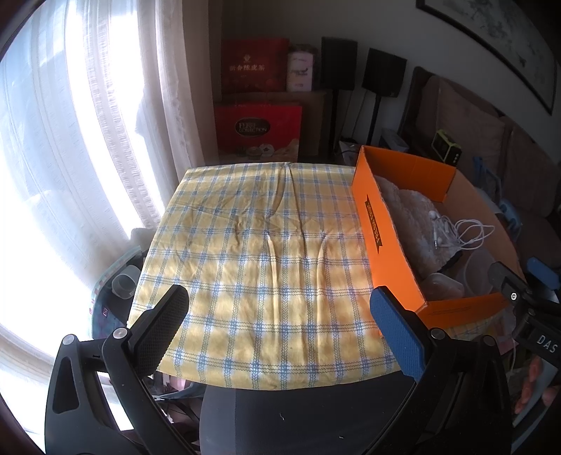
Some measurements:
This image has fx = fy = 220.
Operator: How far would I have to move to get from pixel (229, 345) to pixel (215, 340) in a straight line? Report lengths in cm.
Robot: 1.7 centimetres
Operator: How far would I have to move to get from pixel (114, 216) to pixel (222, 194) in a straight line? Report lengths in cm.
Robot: 28.5 centimetres
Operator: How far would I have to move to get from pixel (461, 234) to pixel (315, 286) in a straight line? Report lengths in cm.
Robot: 33.4 centimetres
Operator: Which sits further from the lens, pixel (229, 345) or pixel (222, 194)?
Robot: pixel (222, 194)
